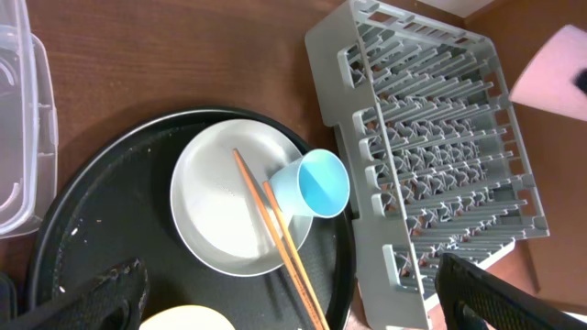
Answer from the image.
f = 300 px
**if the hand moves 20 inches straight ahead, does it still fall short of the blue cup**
Nope.

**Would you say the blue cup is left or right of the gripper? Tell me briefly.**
Going by the photo, right.

